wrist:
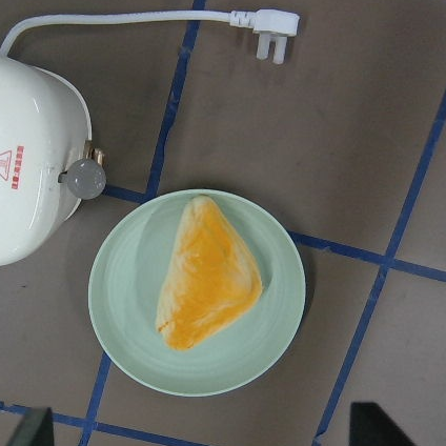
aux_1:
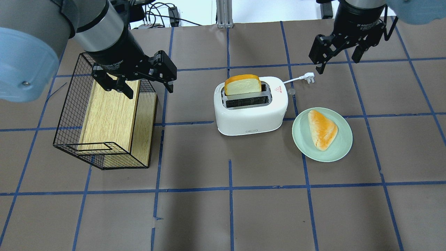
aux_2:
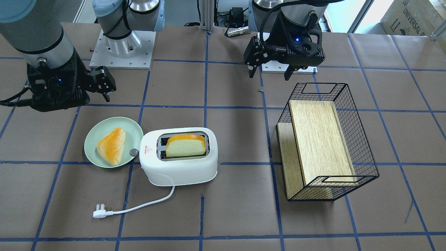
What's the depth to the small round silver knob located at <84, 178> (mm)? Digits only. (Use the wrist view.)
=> 294
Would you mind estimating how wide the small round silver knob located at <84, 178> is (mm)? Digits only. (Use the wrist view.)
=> 24
